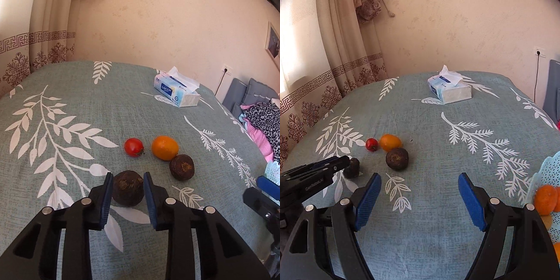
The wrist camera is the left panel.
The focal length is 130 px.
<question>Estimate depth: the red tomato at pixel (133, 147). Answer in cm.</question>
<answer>18.6</answer>
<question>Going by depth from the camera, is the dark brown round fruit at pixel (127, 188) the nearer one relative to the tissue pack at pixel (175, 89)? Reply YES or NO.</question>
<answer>YES</answer>
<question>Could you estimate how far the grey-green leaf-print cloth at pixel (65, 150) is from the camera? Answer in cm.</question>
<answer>17.1</answer>
